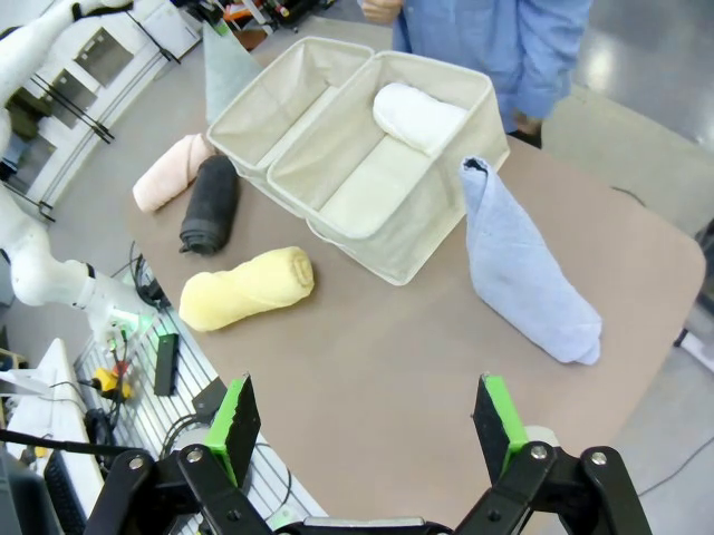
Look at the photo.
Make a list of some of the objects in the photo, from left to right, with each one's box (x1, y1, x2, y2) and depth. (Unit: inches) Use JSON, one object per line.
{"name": "pink rolled towel", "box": [133, 134, 215, 213], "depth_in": 32.1}
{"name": "yellow rolled towel", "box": [180, 247, 313, 332], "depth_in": 22.1}
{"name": "black rolled towel", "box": [180, 155, 239, 255], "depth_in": 27.2}
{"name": "beige fabric storage bin", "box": [208, 37, 374, 210], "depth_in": 29.3}
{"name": "beige fabric storage bin", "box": [268, 51, 509, 285], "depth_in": 24.6}
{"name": "white rolled towel", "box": [373, 82, 467, 156], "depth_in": 22.9}
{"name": "blue towel", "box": [460, 157, 602, 364], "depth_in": 15.7}

